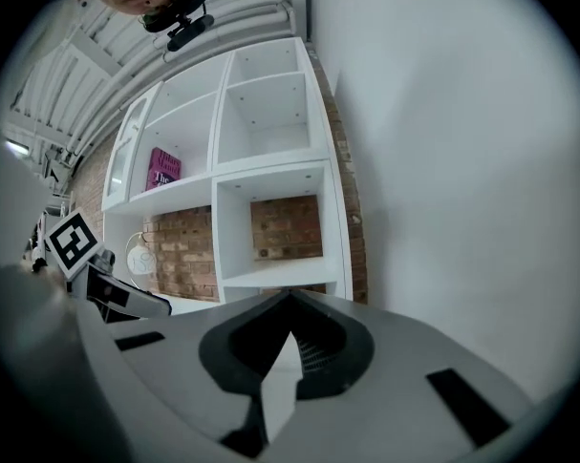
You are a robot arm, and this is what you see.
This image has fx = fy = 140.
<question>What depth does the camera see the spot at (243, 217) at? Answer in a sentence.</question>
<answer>The camera sees the spot at (243, 217) at a depth of 46 centimeters.</answer>
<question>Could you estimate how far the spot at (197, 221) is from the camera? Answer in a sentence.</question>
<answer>From the lens, the spot at (197, 221) is about 67 centimeters away.</answer>
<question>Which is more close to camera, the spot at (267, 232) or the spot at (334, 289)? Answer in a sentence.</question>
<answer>Between the spot at (267, 232) and the spot at (334, 289), the one closer to the camera is the spot at (334, 289).</answer>
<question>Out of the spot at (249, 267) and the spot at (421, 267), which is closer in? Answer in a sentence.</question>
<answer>Depth-wise, of the spot at (249, 267) and the spot at (421, 267), the nearer is the spot at (421, 267).</answer>
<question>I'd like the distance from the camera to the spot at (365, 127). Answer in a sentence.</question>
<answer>From the look of it, the spot at (365, 127) is 41 centimeters from the camera.</answer>
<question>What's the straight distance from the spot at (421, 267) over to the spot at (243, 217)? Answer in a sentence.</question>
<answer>The Euclidean distance from the spot at (421, 267) to the spot at (243, 217) measures 52 centimeters.</answer>
